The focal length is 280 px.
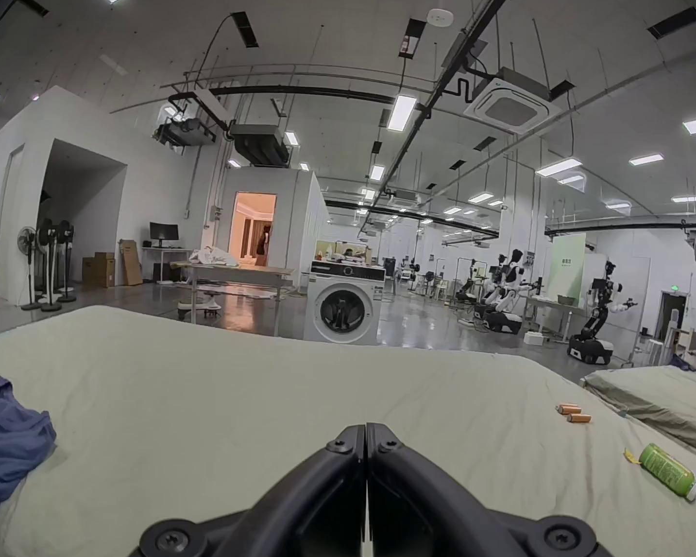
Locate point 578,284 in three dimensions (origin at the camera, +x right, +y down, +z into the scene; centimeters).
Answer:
(411.0, -0.2, 380.7)

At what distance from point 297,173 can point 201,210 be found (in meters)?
2.581

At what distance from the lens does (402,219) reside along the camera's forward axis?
838.8 cm

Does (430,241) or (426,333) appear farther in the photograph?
(430,241)

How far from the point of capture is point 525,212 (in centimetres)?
614.0

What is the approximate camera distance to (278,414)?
0.475m

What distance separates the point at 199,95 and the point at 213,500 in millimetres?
5335

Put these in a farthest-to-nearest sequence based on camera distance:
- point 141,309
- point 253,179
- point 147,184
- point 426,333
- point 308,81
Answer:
point 253,179 > point 308,81 > point 147,184 > point 426,333 > point 141,309

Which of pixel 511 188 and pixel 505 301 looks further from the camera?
pixel 511 188

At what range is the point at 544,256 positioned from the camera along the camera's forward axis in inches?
239.55

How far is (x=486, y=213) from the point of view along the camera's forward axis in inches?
323.93

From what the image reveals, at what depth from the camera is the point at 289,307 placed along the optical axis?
491.8 cm

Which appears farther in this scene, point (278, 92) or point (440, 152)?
point (440, 152)

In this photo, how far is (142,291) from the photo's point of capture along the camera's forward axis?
4.078 meters

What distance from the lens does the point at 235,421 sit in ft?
1.406

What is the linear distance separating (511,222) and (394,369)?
7073mm

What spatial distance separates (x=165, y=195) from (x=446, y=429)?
7.025 m

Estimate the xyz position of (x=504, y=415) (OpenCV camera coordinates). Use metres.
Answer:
(0.365, 0.314, 0.519)

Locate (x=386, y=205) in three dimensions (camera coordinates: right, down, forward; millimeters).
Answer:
(1210, -2366, 8715)

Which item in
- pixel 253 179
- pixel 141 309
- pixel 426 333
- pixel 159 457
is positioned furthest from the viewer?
pixel 253 179

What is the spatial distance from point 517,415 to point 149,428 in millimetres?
770

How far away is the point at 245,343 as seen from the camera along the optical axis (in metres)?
0.847

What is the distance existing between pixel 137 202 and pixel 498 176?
30.872ft
